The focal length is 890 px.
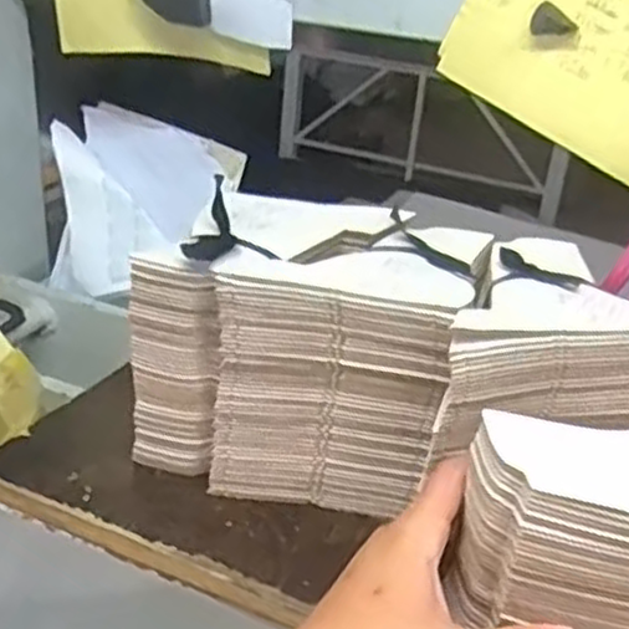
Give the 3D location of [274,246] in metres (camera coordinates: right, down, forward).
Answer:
(-0.026, -0.043, 0.571)

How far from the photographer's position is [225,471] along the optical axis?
55.1 cm

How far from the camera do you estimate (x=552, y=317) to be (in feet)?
1.661

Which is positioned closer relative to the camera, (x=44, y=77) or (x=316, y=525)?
(x=316, y=525)

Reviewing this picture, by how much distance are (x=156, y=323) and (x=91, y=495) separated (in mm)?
118

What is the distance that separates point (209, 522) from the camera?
0.536 metres

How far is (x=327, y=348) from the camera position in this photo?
0.515 metres

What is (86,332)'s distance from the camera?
890mm

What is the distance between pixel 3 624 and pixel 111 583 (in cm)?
11.6

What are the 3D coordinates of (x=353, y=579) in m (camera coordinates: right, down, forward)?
(0.019, 0.128, 0.424)

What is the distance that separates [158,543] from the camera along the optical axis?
51.0 cm

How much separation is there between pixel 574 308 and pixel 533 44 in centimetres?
29.8

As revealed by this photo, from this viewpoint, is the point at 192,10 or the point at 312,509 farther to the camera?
the point at 192,10

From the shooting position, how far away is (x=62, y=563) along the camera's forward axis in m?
0.845

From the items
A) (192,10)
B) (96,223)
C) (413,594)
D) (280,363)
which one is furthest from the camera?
(96,223)

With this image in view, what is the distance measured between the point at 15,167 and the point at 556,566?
806 millimetres

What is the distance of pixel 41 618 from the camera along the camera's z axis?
851 mm

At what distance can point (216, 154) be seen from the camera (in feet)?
3.026

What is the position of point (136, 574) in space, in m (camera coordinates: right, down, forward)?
(-0.173, 0.253, 0.849)

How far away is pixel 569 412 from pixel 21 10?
747mm

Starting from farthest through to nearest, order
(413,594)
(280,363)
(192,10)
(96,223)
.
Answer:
(96,223), (192,10), (280,363), (413,594)

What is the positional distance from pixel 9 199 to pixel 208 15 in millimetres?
345

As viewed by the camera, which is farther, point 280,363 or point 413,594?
point 280,363
